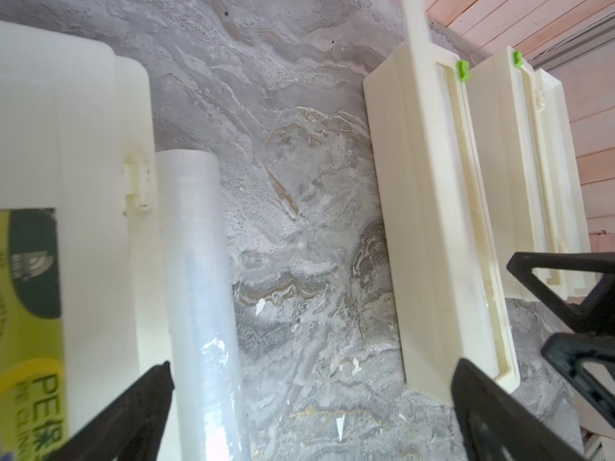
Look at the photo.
Report the distance the yellow-green label lies ahead of the fingertips along the gripper's heading. Answer in cm. A rough figure will do.
Around 1 cm.
my fingertips and the plastic wrap roll: how far apart in cm? A rough figure will do.
Around 12 cm.
Should the arm shift up or down, in the image from its camera, to be aimed at the yellow-green label?
Up.
Where does the yellow-green label sit, left or right, with respect to the gripper?
Left.
